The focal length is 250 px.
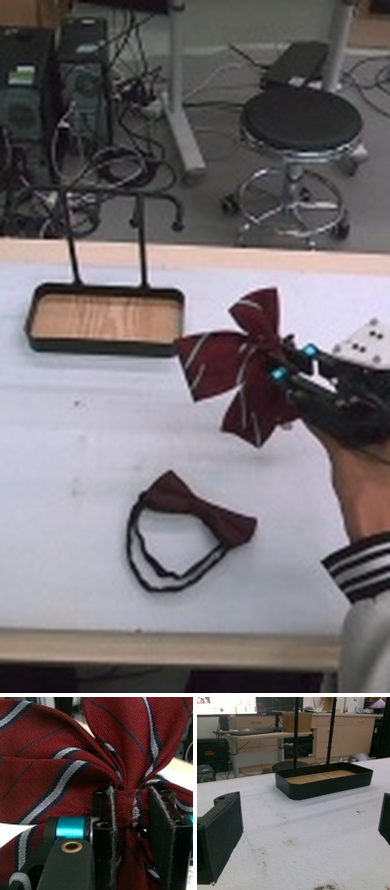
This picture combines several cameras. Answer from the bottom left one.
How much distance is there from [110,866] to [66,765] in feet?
0.167

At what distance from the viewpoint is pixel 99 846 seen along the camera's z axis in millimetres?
79

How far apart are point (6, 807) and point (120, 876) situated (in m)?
0.069

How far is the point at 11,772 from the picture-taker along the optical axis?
124mm

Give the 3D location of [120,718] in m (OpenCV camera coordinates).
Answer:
(0.010, -0.033, 0.110)

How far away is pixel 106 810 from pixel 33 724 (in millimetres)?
64

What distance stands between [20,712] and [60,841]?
0.080 meters

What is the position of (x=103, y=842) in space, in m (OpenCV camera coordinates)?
(0.002, 0.015, 0.079)

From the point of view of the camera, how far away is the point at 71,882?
0.056 metres

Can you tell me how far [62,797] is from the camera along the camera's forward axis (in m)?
0.120

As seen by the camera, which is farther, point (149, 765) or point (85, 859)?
point (149, 765)

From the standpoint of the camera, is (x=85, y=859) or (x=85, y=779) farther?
(x=85, y=779)

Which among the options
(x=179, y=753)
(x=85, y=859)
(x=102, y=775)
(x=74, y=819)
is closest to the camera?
(x=85, y=859)

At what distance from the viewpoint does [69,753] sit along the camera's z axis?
117 millimetres

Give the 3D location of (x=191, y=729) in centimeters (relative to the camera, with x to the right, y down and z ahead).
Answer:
(58.5, -39.3, 152.5)

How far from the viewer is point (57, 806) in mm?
121

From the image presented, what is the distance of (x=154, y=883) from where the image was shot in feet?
0.326

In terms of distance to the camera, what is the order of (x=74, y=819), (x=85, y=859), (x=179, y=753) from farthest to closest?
1. (x=179, y=753)
2. (x=74, y=819)
3. (x=85, y=859)

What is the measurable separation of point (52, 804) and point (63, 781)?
1.4cm

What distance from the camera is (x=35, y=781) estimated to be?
120 millimetres

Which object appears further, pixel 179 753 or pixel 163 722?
pixel 179 753

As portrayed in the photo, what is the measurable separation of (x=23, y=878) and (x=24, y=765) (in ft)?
0.225

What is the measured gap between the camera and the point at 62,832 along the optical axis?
3.20 inches
